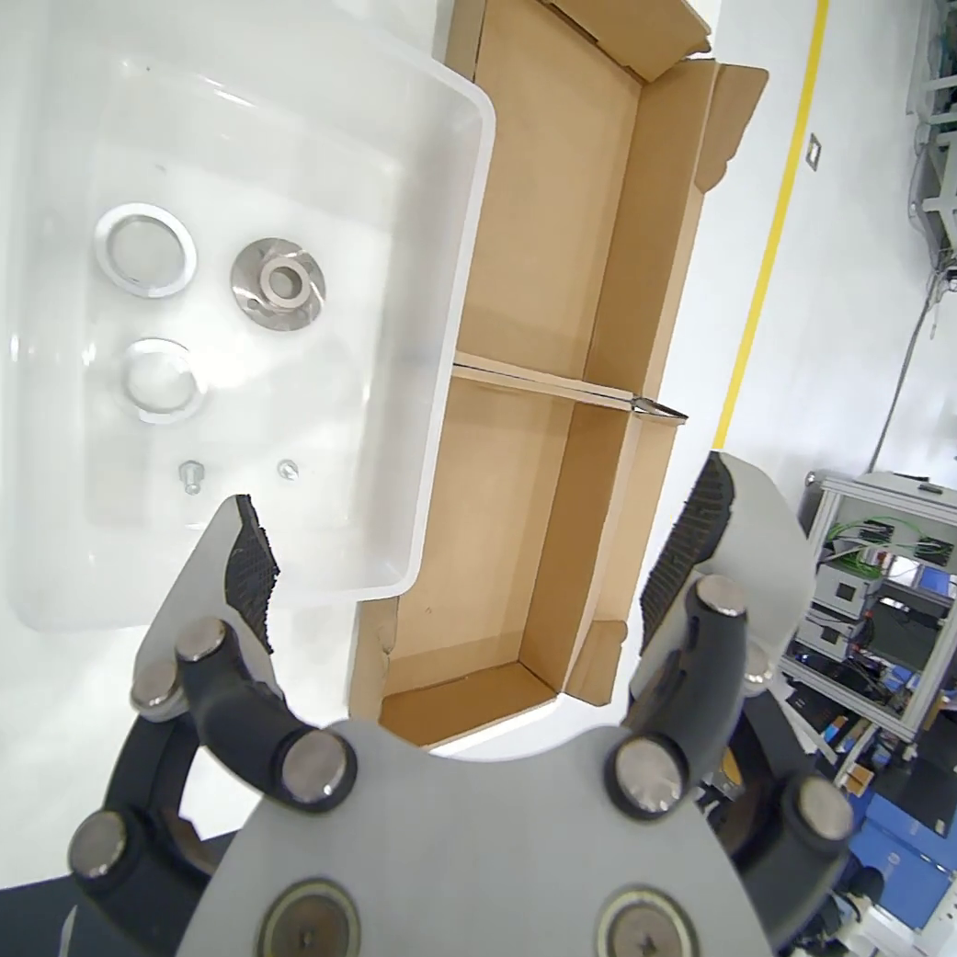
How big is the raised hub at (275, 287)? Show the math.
True size ≈ 5.5 cm
Edge pixels: (247, 316), (309, 254)
Apparent size = √((309 − 247)² + (316 − 254)²) = 88 px
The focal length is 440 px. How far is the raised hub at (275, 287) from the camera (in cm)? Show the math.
Depth = focal length × true size ÷ apparent size = 440 × 5.5 ÷ 88 = 27.5 cm
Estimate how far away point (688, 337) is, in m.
1.650
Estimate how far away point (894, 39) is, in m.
2.019
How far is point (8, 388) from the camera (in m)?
0.227
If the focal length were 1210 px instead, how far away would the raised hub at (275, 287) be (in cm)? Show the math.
Depth = focal length × true size ÷ apparent size = 1210 × 5.5 ÷ 88 = 75.6 cm
